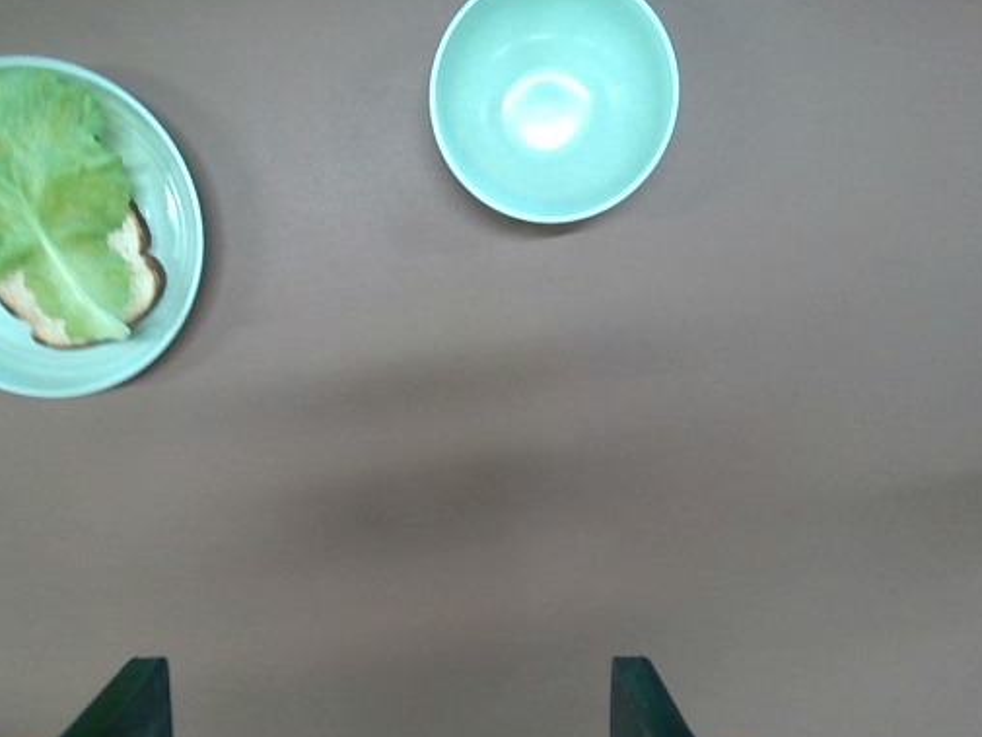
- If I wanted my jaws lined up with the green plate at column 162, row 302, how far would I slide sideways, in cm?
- left: 16.5 centimetres
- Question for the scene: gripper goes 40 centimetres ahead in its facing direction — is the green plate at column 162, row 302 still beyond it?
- no
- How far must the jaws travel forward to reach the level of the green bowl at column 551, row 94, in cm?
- 30.1 centimetres
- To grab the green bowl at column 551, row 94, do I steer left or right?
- right
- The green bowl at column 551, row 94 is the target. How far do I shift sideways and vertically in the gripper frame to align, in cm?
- right: 7.6 centimetres and up: 21.2 centimetres
